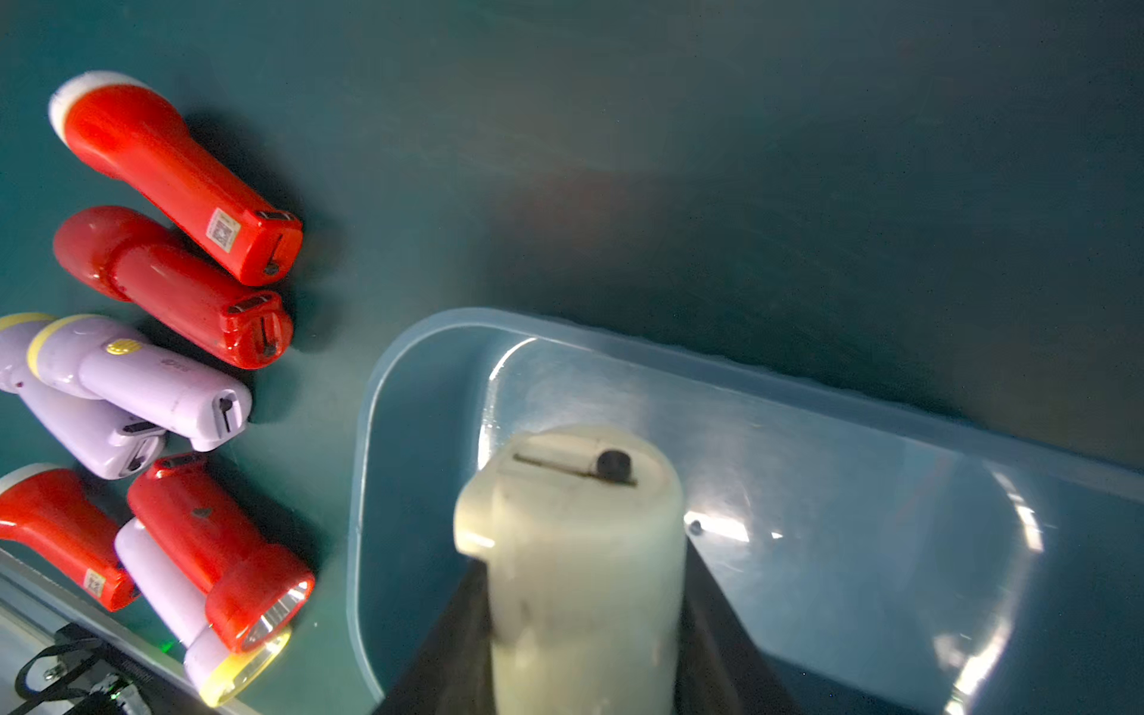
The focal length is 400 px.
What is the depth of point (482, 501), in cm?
7.6
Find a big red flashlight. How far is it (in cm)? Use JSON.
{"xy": [256, 582], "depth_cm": 22.4}
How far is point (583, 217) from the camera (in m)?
0.172
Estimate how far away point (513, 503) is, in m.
0.072
